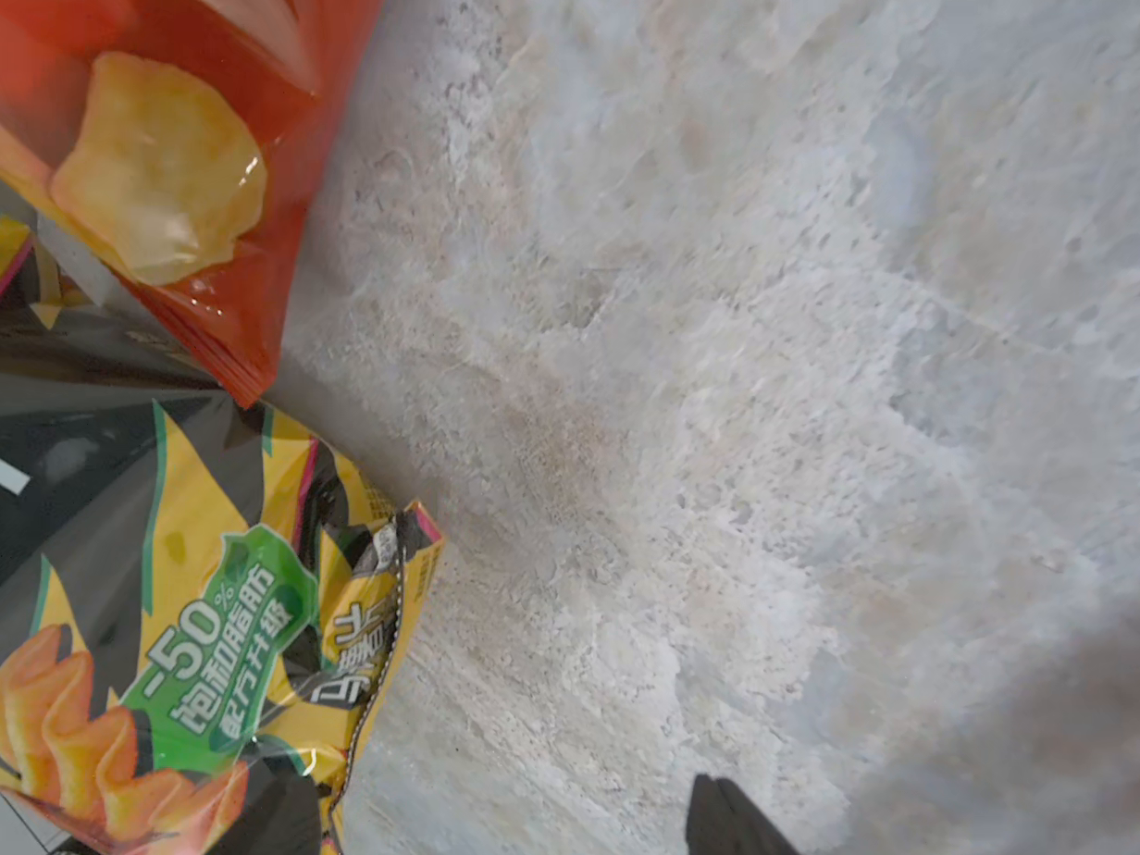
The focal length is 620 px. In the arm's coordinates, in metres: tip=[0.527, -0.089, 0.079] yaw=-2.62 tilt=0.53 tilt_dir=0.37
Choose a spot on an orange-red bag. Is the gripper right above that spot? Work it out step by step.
Orange-red bag: at (118, 20)
Where the gripper would land: (639, 584)
Gap right in the picture ≈ -0.072 m
Gap up in the picture ≈ 0.103 m
Picture right, in the arm's axes = (cos(yaw), sin(yaw)) = (cos(-2.62), sin(-2.62)) = (-0.867, -0.498)
Picture up, in the arm's axes = (-sin(yaw), cos(yaw)) = (0.498, -0.867)
Move = gap right × picture right + gap up × picture up = -0.072 × (-0.867, -0.498) + 0.103 × (0.498, -0.867) = (0.114, -0.053) m
Goal = tip + move = (0.527, -0.089) + (0.114, -0.053) = (0.641, -0.142) m
Distance to move = √(0.114² + (-0.053)²) = 0.126 m
Lined up (within 0.02 m)? 0.126 ≥ 0.02, so no
